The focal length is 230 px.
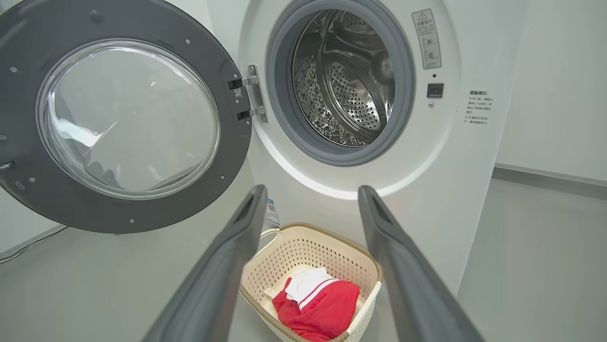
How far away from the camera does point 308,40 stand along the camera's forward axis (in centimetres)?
48.1

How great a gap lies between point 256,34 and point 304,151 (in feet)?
0.907

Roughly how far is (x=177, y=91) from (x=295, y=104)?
252mm

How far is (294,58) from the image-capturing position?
51.0 cm

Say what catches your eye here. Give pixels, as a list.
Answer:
- perforated steel drum [346,80]

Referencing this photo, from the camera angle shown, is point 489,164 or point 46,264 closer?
point 489,164

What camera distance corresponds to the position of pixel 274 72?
1.699 ft

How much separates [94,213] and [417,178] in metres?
0.614

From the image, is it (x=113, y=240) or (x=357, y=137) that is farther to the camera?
(x=113, y=240)

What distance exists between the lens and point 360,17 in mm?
368

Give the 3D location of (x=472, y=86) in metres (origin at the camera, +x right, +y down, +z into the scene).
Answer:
(0.238, -0.146, 0.315)

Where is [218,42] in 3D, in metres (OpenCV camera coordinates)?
(-0.177, -0.312, 0.484)

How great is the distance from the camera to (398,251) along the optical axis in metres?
0.077

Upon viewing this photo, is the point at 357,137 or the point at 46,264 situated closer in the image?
the point at 357,137

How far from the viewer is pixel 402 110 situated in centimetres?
40.0

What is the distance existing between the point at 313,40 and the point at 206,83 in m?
0.243

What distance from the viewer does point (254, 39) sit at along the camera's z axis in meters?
0.508

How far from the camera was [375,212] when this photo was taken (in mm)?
97
